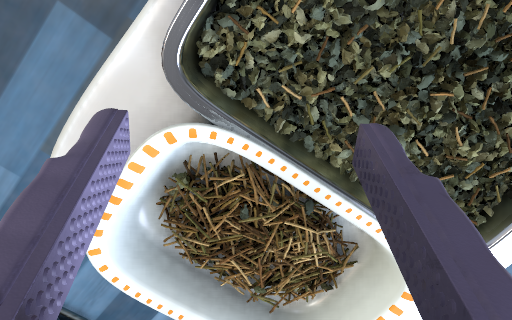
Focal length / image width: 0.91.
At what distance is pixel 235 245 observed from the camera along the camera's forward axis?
1.397ft

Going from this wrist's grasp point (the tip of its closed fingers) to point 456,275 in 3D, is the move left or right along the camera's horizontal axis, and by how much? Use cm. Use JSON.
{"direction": "right", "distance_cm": 4.6}

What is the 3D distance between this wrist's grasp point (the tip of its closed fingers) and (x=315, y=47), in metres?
0.182

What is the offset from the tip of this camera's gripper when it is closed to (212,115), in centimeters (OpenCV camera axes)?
(-2.7, -2.4, 16.5)

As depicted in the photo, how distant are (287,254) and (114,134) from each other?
307mm

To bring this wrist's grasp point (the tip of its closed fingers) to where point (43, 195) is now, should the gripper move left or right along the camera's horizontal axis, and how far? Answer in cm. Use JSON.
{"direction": "left", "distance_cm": 4.6}

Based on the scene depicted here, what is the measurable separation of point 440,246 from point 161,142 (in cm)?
25.4

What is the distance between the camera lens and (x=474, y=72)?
0.339 m

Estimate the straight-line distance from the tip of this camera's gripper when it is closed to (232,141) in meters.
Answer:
0.166

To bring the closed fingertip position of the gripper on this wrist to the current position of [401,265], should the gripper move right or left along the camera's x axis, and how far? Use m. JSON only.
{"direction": "right", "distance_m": 0.042}

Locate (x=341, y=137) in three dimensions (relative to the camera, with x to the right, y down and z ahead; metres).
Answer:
(0.067, -0.018, 0.366)

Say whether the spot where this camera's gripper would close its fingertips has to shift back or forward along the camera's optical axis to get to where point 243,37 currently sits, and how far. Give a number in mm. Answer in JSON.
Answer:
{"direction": "forward", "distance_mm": 159}

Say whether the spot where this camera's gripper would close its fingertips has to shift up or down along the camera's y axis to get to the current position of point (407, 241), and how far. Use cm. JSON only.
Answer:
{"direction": "down", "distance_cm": 2.9}

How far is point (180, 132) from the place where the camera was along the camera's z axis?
32.9cm

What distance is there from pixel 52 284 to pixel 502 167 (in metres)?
0.383

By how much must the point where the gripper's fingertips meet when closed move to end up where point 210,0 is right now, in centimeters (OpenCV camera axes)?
(-2.5, -9.4, 13.2)

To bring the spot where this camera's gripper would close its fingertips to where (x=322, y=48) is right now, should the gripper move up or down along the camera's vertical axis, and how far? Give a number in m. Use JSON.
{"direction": "up", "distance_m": 0.070}

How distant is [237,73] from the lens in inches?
13.35

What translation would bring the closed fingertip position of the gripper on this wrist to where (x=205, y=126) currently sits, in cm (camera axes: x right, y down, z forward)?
(-3.1, -1.5, 15.9)

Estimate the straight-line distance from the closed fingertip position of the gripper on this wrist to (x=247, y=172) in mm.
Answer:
234
